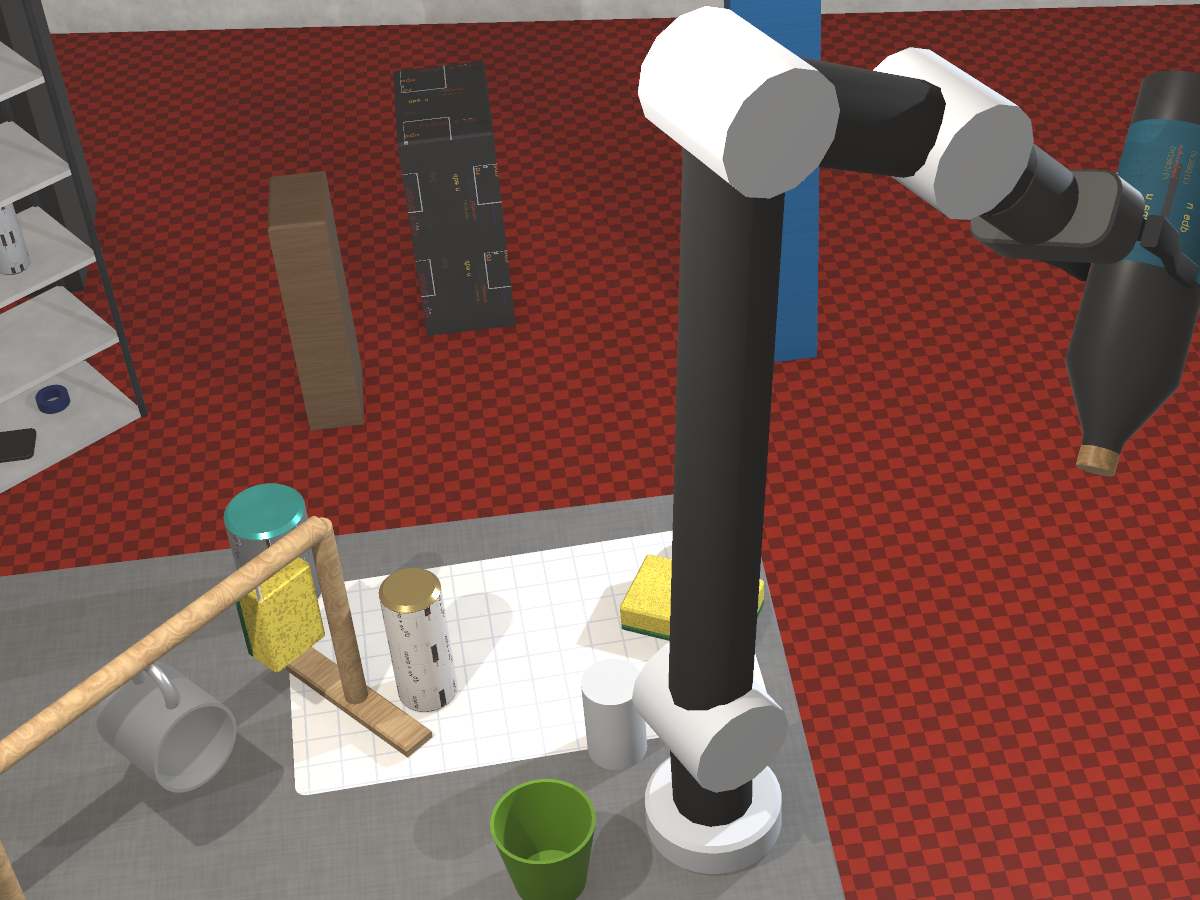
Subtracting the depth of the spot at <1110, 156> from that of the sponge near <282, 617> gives -2.1 m.
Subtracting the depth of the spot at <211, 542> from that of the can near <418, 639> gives -1.4 m.
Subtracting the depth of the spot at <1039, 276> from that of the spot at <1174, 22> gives 0.6 m.
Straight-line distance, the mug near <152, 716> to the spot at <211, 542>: 1.6 m.
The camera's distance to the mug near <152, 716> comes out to 1.5 m.
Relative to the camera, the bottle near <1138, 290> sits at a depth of 1.5 m.
